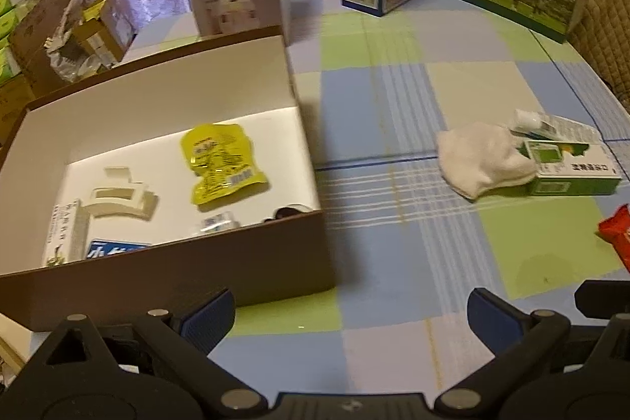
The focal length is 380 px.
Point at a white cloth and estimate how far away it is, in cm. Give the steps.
Position in the image: (483, 166)
Edge pixels: (474, 122), (495, 189)
Size in pixels = √((495 - 474)² + (189 - 122)²) = 70 px
Actual size ≈ 6.8 cm
Distance from the camera = focal length × actual size / size in pixels = 380 × 6.8 / 70 = 36.9 cm
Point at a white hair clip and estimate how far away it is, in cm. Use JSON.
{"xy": [120, 201], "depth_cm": 32.7}
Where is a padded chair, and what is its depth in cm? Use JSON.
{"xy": [624, 12], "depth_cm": 62.4}
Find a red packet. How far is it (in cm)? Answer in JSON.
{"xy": [621, 239], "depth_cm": 29.4}
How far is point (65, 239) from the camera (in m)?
0.299
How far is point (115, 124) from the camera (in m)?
0.374
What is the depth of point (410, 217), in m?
0.343
